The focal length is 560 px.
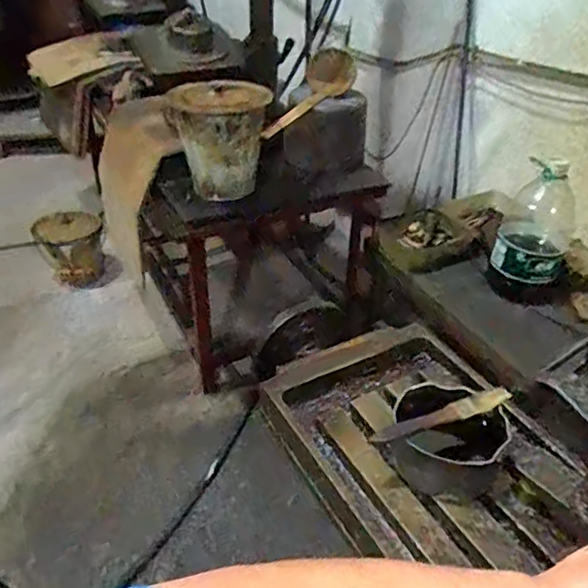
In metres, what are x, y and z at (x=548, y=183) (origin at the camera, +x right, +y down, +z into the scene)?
(0.624, -0.271, 1.384)

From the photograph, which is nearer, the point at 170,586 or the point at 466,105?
the point at 170,586

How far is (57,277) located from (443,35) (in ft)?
5.50

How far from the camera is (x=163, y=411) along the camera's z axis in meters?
1.70

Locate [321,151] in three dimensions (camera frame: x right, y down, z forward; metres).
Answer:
(0.077, -0.401, 1.589)

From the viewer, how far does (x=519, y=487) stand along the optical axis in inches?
21.11

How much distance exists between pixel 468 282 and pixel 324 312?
45.5 cm

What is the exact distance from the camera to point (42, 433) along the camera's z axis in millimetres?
1659

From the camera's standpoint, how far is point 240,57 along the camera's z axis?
1.74 m

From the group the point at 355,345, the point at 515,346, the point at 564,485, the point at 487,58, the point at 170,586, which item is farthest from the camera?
the point at 487,58

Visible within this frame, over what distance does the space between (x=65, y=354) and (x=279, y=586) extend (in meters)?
1.89

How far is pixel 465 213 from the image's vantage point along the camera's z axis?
5.813ft

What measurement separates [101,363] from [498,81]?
1.69 metres

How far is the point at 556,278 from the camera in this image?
1.46 metres

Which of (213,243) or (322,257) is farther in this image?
(322,257)

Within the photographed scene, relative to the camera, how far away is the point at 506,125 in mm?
2014

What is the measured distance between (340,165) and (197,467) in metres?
0.96

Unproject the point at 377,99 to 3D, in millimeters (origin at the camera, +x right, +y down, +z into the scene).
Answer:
(328, -766, 2222)

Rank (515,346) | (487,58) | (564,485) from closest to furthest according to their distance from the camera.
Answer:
(564,485) < (515,346) < (487,58)

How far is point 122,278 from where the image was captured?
219.1 cm

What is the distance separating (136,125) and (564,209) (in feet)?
4.08

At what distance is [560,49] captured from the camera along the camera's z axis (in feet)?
5.72

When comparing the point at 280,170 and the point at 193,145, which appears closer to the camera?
the point at 193,145
